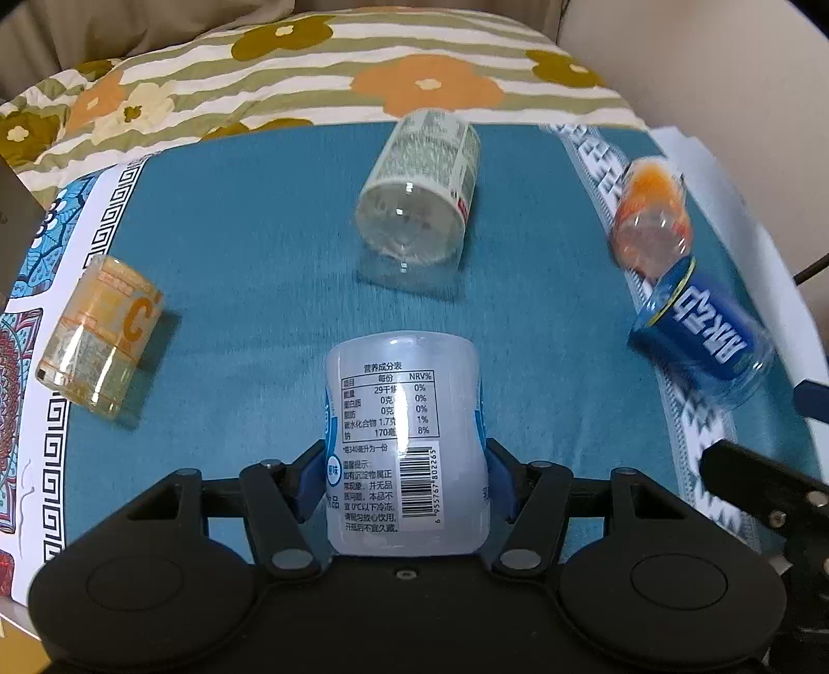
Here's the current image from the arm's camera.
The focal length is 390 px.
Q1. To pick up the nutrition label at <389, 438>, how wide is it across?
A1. 30 mm

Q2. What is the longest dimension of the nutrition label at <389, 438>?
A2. 52 mm

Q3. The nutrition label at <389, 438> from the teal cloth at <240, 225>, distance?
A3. 204 mm

